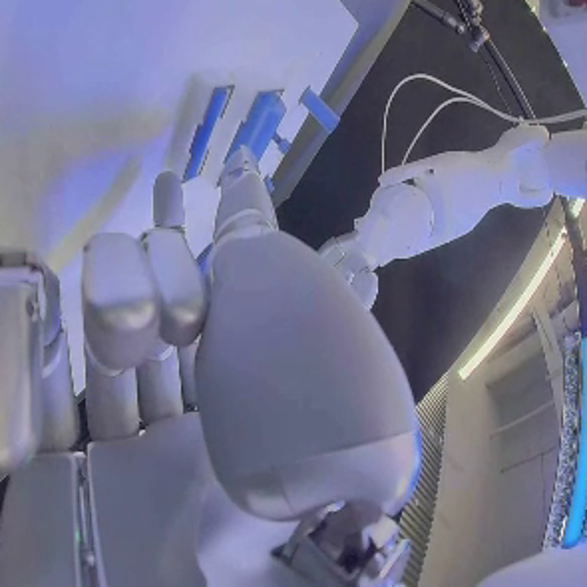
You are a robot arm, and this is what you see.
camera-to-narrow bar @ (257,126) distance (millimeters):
149
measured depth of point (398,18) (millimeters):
477
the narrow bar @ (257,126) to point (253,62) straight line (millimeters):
34
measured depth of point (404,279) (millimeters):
998
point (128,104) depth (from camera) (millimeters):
80
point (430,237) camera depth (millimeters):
396
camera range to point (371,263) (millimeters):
397
